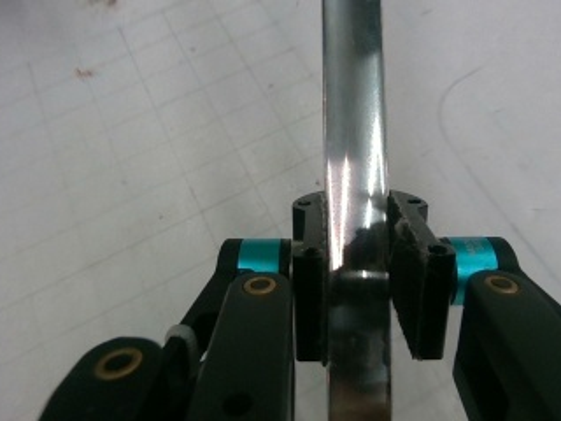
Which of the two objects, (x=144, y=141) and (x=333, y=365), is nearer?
(x=333, y=365)

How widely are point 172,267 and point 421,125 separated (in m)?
0.118

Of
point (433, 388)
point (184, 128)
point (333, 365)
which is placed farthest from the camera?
point (184, 128)

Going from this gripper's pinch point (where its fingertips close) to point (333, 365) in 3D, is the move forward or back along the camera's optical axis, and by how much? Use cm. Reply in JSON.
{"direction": "back", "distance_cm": 2.7}

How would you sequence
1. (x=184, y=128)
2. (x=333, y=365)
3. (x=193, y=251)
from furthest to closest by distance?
(x=184, y=128), (x=193, y=251), (x=333, y=365)

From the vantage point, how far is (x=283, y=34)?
19.0cm

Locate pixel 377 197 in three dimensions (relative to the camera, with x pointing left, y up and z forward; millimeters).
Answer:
(-23, 3, 87)

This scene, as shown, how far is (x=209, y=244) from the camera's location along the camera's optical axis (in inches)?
6.00

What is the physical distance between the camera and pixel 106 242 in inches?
6.26

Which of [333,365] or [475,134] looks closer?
[333,365]

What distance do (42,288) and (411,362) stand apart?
140 mm

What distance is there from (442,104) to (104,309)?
0.161 meters

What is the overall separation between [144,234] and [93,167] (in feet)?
0.138

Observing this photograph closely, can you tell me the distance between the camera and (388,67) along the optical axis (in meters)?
0.174

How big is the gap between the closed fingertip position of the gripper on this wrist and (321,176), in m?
0.050

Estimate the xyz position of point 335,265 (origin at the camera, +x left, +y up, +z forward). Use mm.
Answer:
(-13, -13, 86)

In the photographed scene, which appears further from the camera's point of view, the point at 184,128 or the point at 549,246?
the point at 184,128

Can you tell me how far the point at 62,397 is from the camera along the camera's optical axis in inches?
1.96

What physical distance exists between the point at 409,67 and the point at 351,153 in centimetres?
10.8

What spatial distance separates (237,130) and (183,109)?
2.9 cm

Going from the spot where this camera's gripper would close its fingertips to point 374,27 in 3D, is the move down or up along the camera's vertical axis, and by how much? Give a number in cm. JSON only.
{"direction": "up", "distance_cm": 5.2}

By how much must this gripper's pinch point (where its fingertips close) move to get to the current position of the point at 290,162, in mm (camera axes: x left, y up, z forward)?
(15, 27, 51)

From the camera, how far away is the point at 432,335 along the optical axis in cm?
7.4

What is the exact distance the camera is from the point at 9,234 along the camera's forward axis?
0.167 m

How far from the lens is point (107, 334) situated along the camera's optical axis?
0.145 metres

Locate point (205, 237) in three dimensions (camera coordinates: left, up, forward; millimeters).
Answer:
(29, -11, 154)

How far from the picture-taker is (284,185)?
0.518 feet
